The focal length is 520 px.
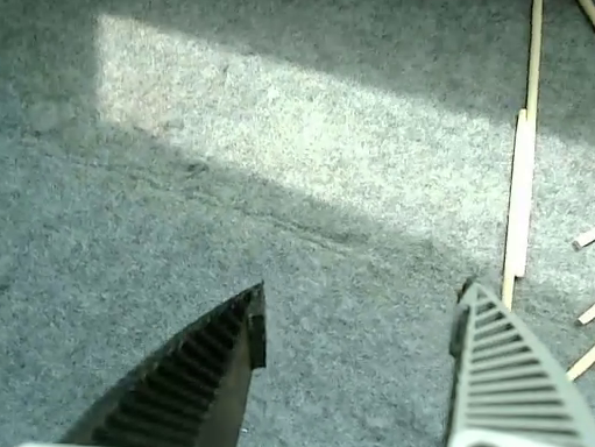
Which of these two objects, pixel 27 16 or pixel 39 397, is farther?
pixel 27 16

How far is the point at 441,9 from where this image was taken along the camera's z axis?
1.104ft

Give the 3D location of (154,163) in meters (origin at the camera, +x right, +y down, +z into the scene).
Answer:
(-0.091, -0.038, 0.332)

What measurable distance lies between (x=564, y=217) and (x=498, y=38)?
0.385ft

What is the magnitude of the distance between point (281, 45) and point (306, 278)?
0.152 metres

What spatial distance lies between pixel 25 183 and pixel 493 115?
0.971 feet

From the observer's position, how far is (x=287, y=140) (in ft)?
1.074

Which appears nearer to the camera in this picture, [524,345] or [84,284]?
[524,345]

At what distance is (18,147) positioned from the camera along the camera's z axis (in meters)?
0.343

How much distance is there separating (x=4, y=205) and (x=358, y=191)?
22.5 centimetres

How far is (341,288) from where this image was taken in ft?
1.003

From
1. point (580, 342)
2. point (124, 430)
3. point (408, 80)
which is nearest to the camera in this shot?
point (124, 430)

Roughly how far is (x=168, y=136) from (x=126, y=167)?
3.3 cm

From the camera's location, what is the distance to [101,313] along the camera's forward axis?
0.316m

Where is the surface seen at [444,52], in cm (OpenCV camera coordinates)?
(9.2, -10.7, 33.0)

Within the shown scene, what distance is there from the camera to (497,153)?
0.313 meters

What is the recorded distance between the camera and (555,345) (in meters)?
0.289

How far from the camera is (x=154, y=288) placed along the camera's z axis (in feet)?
1.037

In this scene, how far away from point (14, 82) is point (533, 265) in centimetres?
34.9

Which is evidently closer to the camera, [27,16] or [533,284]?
[533,284]

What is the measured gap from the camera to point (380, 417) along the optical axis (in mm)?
290

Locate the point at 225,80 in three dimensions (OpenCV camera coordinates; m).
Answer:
(-0.047, -0.092, 0.340)

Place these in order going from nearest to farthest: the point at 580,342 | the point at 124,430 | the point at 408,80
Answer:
the point at 124,430 → the point at 580,342 → the point at 408,80
